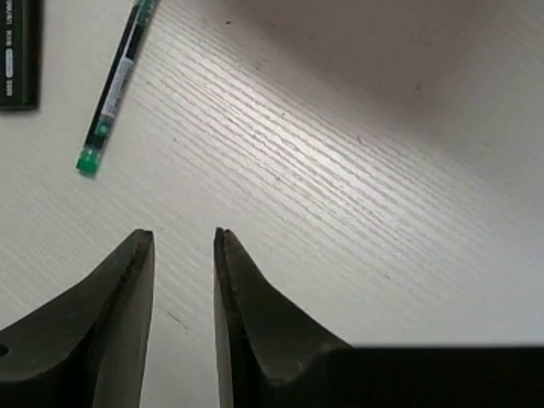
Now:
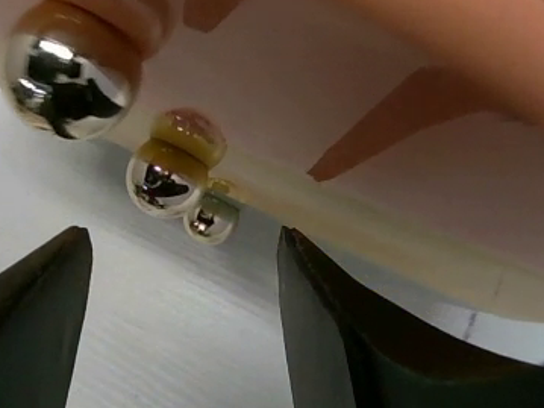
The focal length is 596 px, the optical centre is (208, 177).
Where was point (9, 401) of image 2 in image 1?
on the gripper
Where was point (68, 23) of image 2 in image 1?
out of view
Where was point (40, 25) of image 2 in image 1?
out of view
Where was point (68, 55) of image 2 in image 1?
out of view
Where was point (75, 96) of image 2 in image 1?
out of view
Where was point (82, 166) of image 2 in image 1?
out of view
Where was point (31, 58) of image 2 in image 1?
out of view
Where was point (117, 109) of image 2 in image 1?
out of view
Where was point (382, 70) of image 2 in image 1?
out of view
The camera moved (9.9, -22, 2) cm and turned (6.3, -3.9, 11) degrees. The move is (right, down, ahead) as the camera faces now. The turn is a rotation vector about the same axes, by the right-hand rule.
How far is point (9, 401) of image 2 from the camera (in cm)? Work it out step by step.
Match in image 1: it moves with the camera, so can't triangulate
Estimated depth ≈ 9.2 cm
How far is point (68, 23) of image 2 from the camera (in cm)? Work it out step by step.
Match in image 1: out of view, so can't triangulate
Estimated depth ≈ 9.3 cm
